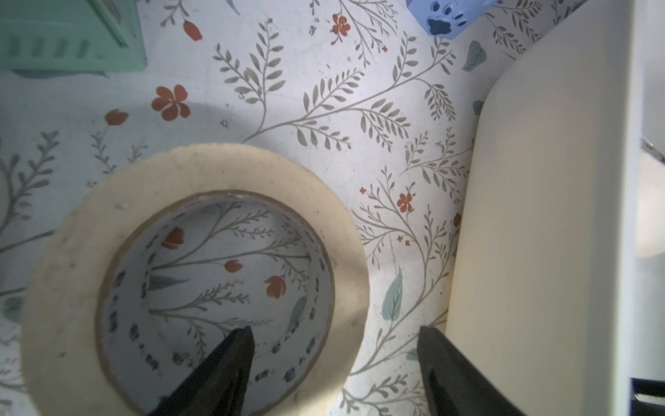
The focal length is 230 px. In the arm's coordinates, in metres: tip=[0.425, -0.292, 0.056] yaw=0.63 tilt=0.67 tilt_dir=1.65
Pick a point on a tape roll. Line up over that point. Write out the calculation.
Tape roll: at (215, 172)
Where the gripper would land: (330, 336)
Error right in the image ~ -0.045 m
Error up in the image ~ 0.062 m
Image right, in the arm's axes = (cos(yaw), sin(yaw)) = (cos(0.63), sin(0.63)) = (0.808, 0.589)
Image up, in the arm's axes = (-sin(yaw), cos(yaw)) = (-0.589, 0.808)
Move = error right * image right + error up * image up = -0.045 * (0.808, 0.589) + 0.062 * (-0.589, 0.808) = (-0.073, 0.024) m
Target = tip + move = (0.425, -0.292) + (-0.073, 0.024) = (0.352, -0.268) m
Length of the move = sqrt((-0.073)**2 + 0.024**2) = 0.077 m
Lined up to begin with (within 0.02 m)? 0.077 >= 0.02, so no
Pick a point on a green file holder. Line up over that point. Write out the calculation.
Green file holder: at (68, 39)
Where the gripper would land: (330, 336)
Error right in the image ~ -0.095 m
Error up in the image ~ 0.107 m
Image right, in the arm's axes = (cos(yaw), sin(yaw)) = (cos(0.63), sin(0.63)) = (0.808, 0.589)
Image up, in the arm's axes = (-sin(yaw), cos(yaw)) = (-0.589, 0.808)
Move = error right * image right + error up * image up = -0.095 * (0.808, 0.589) + 0.107 * (-0.589, 0.808) = (-0.140, 0.031) m
Target = tip + move = (0.425, -0.292) + (-0.140, 0.031) = (0.285, -0.261) m
Length of the move = sqrt((-0.140)**2 + 0.031**2) = 0.143 m
Lined up to begin with (within 0.02 m)? 0.143 >= 0.02, so no
